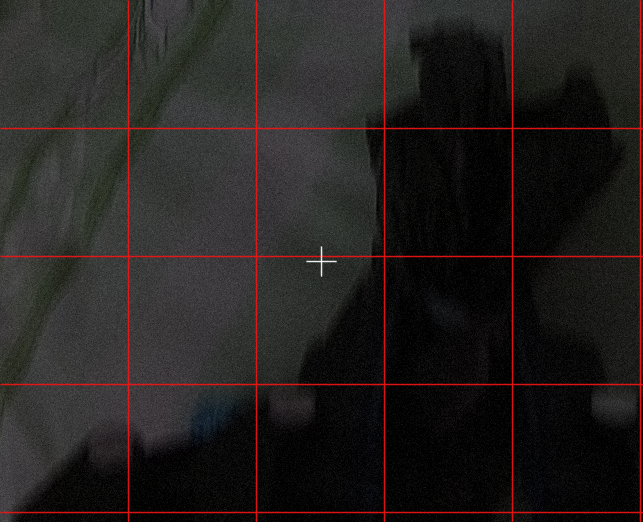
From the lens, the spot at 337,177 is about 19 cm away.
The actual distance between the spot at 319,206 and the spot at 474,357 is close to 10 cm.
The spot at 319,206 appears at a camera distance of 19 cm.
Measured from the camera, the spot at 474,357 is 10 cm away.
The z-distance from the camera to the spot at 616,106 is 14 cm.
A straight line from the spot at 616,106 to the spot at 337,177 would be 9 cm long.
